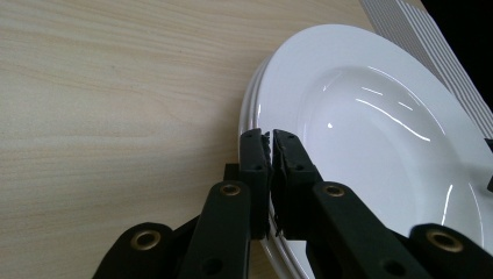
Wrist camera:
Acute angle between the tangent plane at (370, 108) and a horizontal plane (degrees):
31
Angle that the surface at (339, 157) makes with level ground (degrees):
9
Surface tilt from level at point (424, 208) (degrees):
34
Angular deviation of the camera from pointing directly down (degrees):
38
